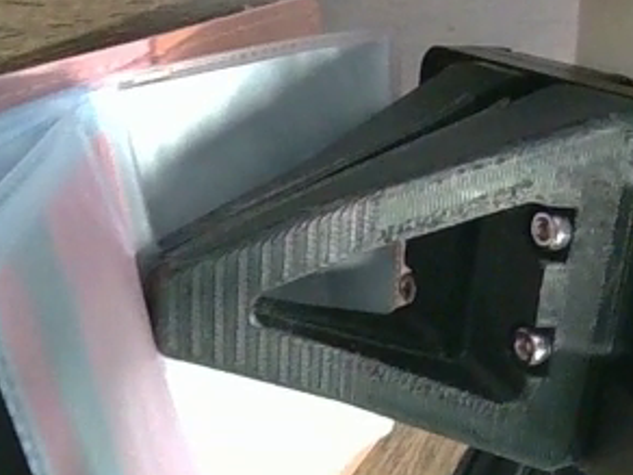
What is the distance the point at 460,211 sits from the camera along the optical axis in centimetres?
12.6

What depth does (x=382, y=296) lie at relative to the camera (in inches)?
6.22

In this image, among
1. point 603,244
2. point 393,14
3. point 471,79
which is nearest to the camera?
point 603,244

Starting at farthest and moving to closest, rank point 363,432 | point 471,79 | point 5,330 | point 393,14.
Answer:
point 393,14
point 363,432
point 471,79
point 5,330

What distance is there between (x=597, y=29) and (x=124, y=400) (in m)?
0.12

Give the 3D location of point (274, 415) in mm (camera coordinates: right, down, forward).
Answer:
(-8, 35, 168)

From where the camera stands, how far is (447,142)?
5.34 inches

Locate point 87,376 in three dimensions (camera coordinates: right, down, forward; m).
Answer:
(-0.027, 0.016, 0.100)

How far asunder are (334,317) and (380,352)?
0.01 meters

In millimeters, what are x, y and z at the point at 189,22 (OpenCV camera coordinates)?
(-22, -38, 154)

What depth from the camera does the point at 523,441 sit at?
14.3 cm

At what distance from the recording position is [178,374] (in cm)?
13.9

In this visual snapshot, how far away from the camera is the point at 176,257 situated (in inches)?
5.06

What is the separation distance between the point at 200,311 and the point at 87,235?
0.02 metres

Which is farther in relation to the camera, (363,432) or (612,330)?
(363,432)

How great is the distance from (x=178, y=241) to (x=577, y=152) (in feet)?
0.20

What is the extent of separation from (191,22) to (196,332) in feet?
0.20

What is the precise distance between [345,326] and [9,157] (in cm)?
5.9

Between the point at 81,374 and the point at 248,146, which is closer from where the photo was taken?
the point at 81,374

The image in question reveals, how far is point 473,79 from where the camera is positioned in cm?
15.9

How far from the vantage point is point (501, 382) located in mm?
145

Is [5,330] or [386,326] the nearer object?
[5,330]

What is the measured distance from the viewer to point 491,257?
0.15 metres
